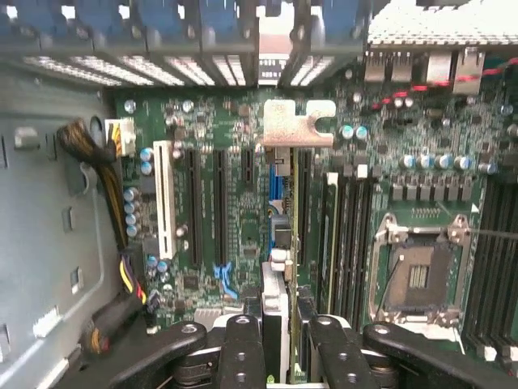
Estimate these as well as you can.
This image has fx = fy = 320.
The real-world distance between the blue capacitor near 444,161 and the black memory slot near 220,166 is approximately 161 mm.
